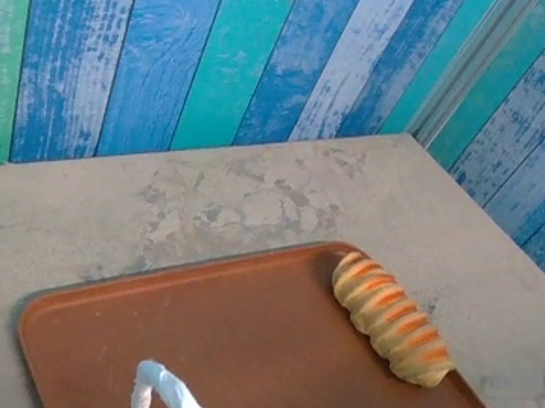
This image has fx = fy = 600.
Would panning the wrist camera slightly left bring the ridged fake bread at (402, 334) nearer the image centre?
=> No.
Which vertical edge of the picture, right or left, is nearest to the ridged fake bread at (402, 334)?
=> Right.
